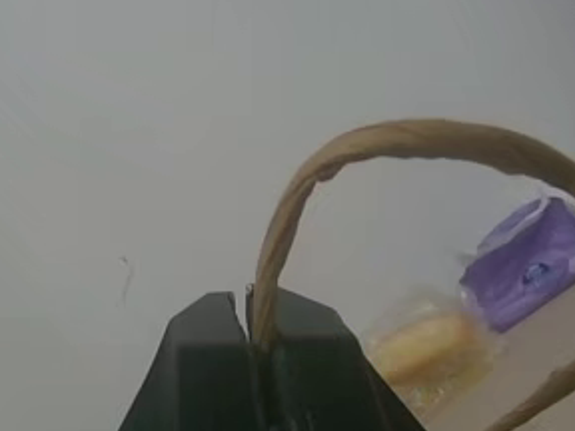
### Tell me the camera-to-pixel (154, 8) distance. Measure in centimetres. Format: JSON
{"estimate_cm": 81.4}

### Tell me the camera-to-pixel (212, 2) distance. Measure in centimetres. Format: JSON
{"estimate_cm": 83.3}

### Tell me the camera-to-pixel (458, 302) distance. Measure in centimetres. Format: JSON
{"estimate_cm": 69.9}

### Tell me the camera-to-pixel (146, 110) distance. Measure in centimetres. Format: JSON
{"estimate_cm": 79.0}

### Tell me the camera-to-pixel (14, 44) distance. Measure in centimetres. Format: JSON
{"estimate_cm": 77.0}

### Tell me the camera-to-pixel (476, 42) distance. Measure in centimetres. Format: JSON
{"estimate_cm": 95.2}

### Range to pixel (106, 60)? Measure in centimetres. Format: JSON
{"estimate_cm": 79.1}

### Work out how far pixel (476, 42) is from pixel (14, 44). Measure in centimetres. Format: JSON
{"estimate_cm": 51.6}

